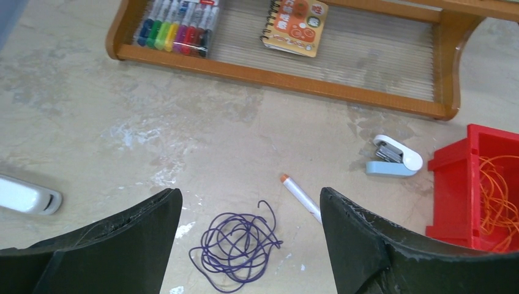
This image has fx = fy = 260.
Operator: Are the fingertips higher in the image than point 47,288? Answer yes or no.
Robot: yes
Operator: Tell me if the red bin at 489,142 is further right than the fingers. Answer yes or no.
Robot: yes
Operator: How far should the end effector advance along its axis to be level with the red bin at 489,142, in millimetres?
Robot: about 132 millimetres
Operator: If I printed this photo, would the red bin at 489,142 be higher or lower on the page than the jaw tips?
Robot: higher
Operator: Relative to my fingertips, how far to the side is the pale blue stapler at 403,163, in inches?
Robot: right: 7.4 inches
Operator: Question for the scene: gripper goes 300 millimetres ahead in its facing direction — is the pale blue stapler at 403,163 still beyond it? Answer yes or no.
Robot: no
